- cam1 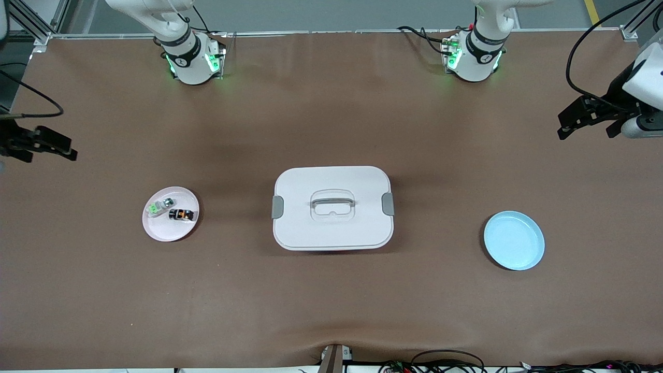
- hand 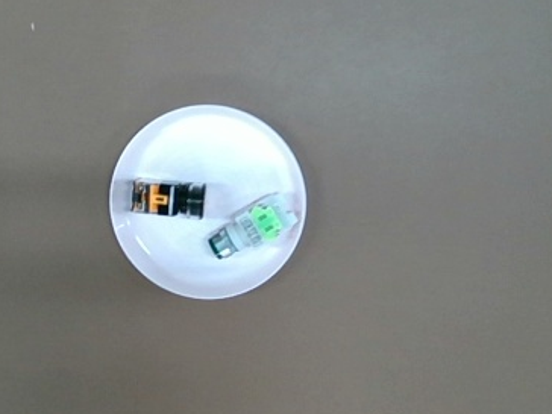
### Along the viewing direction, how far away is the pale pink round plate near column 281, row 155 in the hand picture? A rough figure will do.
Looks like 55 cm.

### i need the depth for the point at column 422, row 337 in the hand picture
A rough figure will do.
Approximately 59 cm.

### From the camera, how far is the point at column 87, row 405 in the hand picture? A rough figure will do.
Estimated at 59 cm.

